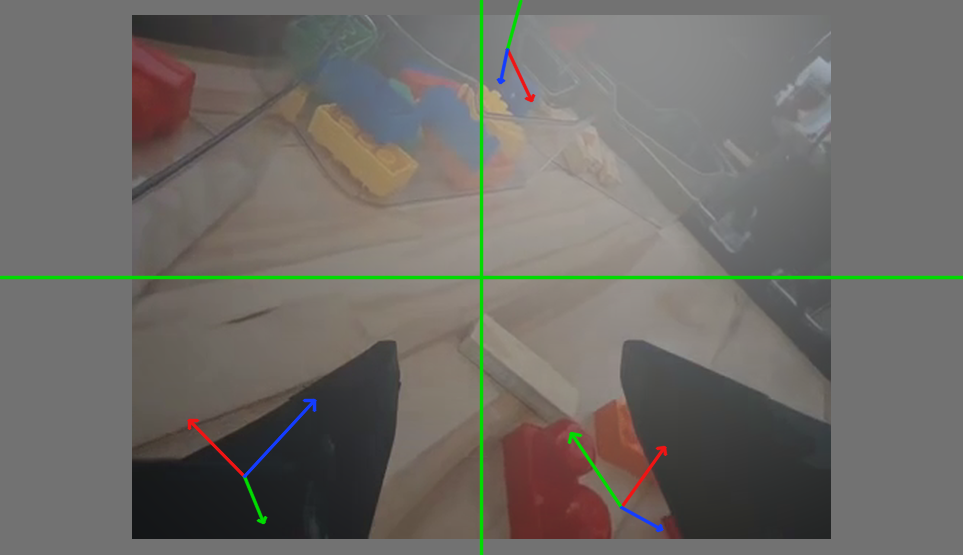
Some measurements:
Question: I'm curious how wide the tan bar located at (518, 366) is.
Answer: 2.9 cm or so.

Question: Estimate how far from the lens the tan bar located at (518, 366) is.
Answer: 27.9 cm.

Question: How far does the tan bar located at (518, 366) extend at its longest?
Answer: 8.1 cm end to end.

